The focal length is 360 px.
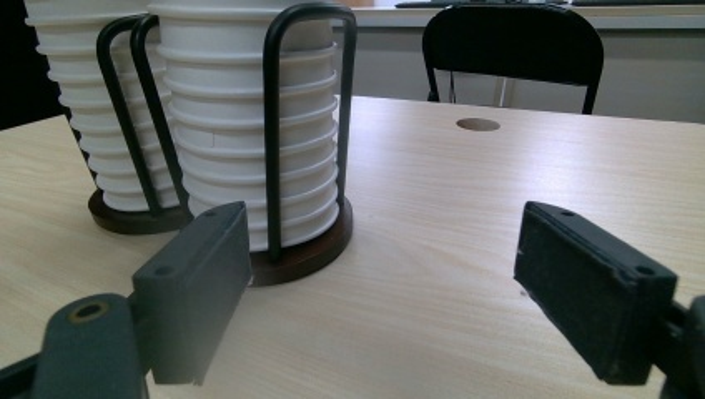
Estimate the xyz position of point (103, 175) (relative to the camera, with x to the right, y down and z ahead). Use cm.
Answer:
(-16.1, -1.5, 23.4)

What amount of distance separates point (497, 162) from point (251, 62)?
9.86 inches

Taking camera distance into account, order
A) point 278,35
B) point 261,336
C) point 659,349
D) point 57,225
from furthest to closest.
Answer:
point 57,225
point 261,336
point 278,35
point 659,349

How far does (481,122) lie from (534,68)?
1.827 ft

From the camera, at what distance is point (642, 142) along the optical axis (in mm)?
363

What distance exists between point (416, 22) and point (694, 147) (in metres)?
1.28

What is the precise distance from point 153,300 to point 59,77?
20.9cm

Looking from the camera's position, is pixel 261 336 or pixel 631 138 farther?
pixel 631 138

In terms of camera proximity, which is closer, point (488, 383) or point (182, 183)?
point (488, 383)

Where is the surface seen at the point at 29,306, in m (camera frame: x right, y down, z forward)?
(-0.167, 0.056, 0.185)

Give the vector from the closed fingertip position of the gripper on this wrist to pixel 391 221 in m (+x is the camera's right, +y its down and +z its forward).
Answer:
(0.018, 0.009, 0.133)

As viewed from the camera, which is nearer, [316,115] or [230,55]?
[230,55]

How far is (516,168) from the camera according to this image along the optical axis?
31.4cm

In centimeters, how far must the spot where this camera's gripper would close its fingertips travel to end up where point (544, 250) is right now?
4.6

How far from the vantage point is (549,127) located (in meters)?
0.41

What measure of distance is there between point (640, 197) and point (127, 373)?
1.084 ft

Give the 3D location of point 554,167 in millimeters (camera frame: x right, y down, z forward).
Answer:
(178, -28, 316)

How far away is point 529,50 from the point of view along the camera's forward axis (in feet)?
2.74

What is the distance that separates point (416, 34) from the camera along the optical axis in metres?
1.47

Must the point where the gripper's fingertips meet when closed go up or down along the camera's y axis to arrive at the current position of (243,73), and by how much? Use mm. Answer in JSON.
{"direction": "up", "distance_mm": 60}

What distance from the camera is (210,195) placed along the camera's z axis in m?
0.18

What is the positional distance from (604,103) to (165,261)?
1.62 meters

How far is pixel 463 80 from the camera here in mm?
1486

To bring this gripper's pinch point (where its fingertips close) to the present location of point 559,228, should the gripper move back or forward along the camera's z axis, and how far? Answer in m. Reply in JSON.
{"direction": "back", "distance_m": 0.029}

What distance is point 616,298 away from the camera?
2.62 inches

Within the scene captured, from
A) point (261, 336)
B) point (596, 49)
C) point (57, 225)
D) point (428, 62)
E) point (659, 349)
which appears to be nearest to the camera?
point (659, 349)

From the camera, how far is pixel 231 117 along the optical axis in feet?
0.53
